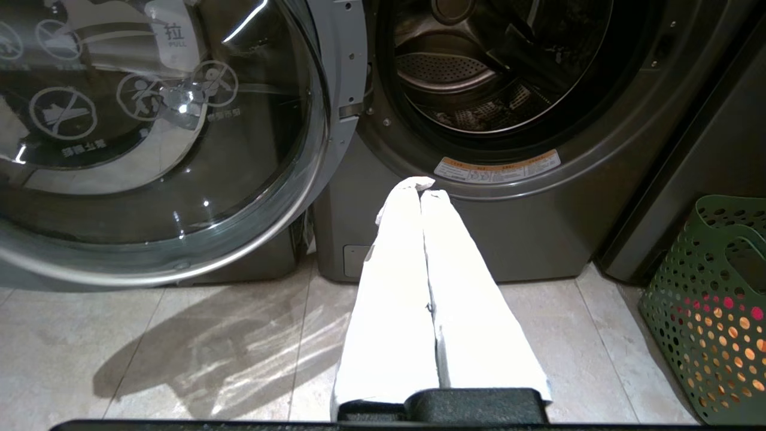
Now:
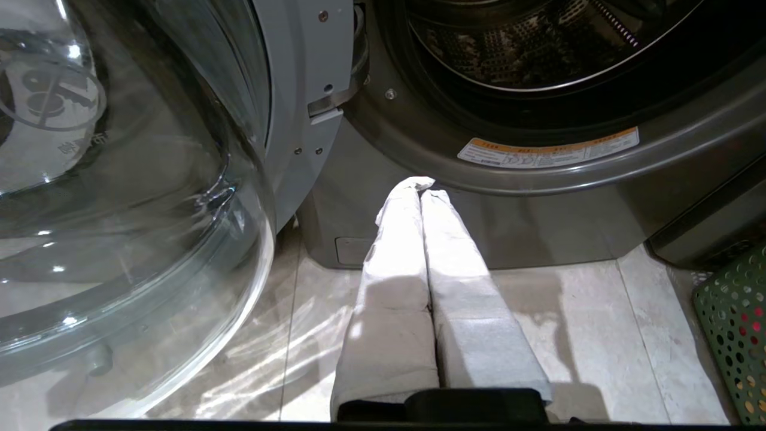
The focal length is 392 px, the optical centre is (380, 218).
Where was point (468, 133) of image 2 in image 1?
[440, 153]
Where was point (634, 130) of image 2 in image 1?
[555, 153]
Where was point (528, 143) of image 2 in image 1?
[483, 161]
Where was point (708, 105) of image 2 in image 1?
[598, 133]
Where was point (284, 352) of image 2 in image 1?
[296, 346]
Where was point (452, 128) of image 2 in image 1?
[428, 148]
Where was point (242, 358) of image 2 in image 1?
[260, 351]
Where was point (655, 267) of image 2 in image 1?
[607, 285]
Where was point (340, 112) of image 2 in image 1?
[356, 117]
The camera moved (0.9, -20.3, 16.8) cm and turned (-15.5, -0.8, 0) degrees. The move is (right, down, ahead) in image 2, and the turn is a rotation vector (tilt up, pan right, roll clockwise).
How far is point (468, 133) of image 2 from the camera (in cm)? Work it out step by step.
Match in image 1: (440, 153)
Lens distortion: small
Corrected for the turn = (440, 153) rotated by (15.5, 0.8, 0) degrees = (451, 36)
Parallax in y = 36 - 133 = -97 px
Pixels from centre = 36 - 218 = -182 px
Depth = (focal length × move down - pixels from centre × move ahead) / parallax = (392 × (-20.3) - (-182) × 16.8) / (-97) = (-7957.6 - (-3057.6)) / (-97) = -4900 / (-97) = 50.5 cm
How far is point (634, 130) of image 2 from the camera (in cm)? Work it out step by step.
Match in image 1: (555, 153)
Lens distortion: small
Corrected for the turn = (555, 153) rotated by (15.5, 0.8, 0) degrees = (577, 35)
Parallax in y = 35 - 130 = -95 px
Pixels from centre = 35 - 218 = -183 px
Depth = (focal length × move down - pixels from centre × move ahead) / parallax = (392 × (-20.3) - (-183) × 16.8) / (-95) = (-7957.6 - (-3074.4)) / (-95) = -4883.2 / (-95) = 51.4 cm
